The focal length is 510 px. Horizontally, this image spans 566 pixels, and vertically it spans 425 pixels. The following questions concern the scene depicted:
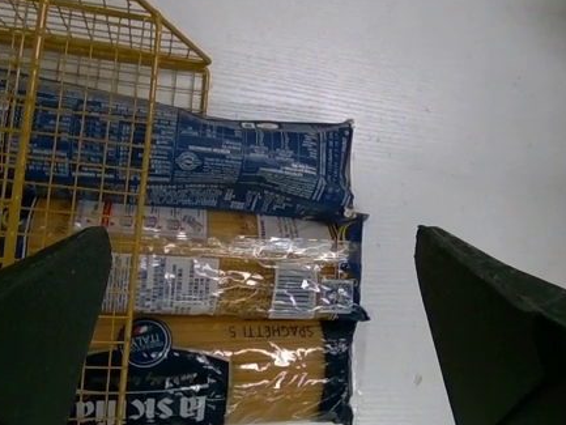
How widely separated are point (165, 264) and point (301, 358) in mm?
107

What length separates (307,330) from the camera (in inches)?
13.48

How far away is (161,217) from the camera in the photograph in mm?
320

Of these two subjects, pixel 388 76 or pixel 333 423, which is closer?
pixel 333 423

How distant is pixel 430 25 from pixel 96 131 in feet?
0.913

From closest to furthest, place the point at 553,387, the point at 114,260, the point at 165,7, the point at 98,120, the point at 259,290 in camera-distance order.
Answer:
the point at 553,387, the point at 98,120, the point at 114,260, the point at 259,290, the point at 165,7

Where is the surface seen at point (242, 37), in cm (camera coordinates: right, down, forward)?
(-3.0, -12.8, 36.5)

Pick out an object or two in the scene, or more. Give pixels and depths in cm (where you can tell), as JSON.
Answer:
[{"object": "dark blue label", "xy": [200, 382], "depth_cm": 31.3}, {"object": "clear-and-blue bag", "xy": [224, 271]}, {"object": "dark blue pack", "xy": [184, 149], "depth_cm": 28.9}]

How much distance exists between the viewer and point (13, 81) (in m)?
0.287

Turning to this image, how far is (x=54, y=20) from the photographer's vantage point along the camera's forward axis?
329mm

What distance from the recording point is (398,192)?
0.394 m

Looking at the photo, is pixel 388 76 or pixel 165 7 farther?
pixel 388 76

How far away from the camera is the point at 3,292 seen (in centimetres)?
9.5

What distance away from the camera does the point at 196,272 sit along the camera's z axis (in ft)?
1.028

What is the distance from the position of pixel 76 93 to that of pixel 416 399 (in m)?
0.319

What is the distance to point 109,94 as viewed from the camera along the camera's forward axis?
29.0 cm

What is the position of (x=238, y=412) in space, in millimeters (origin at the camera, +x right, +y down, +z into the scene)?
(-28, 124, 324)

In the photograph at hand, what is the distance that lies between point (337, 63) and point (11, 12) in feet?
0.750
